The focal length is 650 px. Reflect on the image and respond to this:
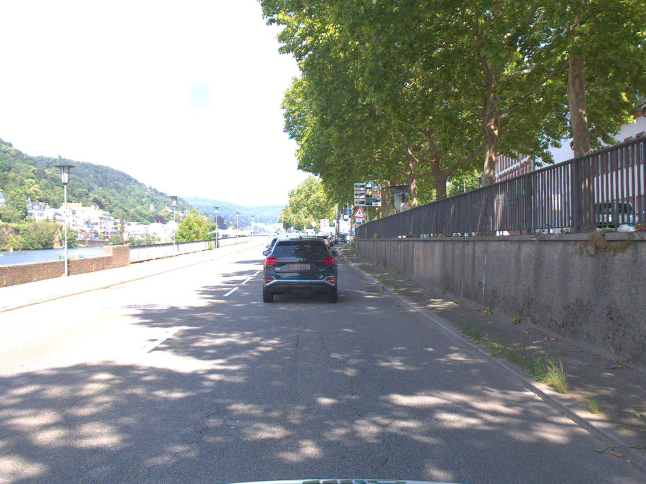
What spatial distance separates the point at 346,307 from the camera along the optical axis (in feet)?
46.9

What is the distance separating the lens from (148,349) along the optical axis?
8810mm

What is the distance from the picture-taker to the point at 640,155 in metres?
7.36

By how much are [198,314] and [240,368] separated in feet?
18.2

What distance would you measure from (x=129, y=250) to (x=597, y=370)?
3092cm

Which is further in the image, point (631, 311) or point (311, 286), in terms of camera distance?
point (311, 286)

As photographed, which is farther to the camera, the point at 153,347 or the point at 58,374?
the point at 153,347

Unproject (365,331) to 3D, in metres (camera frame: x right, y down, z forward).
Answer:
(0.69, 1.40, 10.72)

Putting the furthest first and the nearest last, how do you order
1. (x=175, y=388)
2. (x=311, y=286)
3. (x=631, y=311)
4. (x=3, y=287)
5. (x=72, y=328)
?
(x=3, y=287) > (x=311, y=286) > (x=72, y=328) > (x=631, y=311) > (x=175, y=388)

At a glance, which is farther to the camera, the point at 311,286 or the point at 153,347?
the point at 311,286

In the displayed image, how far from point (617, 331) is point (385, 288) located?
12.3 meters

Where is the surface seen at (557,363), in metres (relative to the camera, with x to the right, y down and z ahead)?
(2.69, 1.33, 7.49)

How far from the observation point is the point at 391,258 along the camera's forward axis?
2831 cm

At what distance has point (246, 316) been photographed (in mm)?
12543

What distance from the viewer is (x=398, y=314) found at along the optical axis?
513 inches

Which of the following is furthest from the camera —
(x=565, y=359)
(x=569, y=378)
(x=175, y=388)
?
(x=565, y=359)

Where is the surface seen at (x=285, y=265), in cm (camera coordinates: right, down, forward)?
(-87, 52, 1488)

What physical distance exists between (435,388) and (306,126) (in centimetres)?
4096

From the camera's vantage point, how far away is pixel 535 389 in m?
6.63

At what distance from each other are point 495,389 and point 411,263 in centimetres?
1610

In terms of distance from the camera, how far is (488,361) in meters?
8.20

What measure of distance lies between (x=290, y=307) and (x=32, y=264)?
41.8ft

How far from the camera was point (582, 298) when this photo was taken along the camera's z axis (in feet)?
28.2
